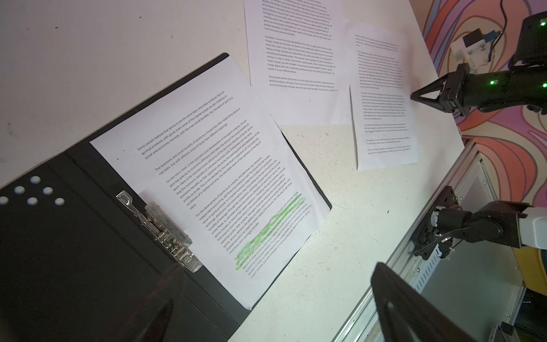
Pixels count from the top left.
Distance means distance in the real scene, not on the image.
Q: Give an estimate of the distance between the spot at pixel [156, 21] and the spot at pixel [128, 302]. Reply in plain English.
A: My estimate is 13.4 inches.
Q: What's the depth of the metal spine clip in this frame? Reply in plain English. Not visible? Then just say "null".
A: I'd estimate 9.7 inches.
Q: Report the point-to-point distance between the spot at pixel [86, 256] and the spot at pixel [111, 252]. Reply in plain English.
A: Looks like 0.9 inches.
